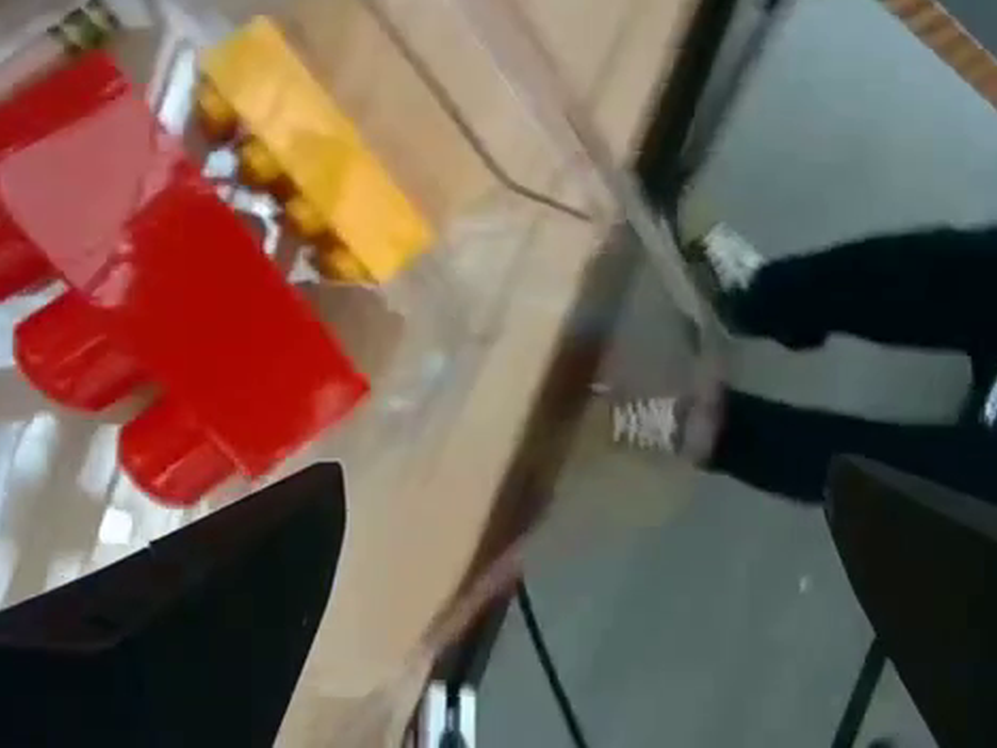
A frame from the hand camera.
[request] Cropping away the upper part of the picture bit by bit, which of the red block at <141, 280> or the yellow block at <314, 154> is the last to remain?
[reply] the red block
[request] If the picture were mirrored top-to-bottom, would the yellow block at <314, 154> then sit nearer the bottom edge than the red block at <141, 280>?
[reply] yes
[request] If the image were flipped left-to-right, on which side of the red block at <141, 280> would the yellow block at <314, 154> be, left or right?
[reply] left
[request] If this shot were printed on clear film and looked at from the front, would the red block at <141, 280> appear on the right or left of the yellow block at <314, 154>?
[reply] left
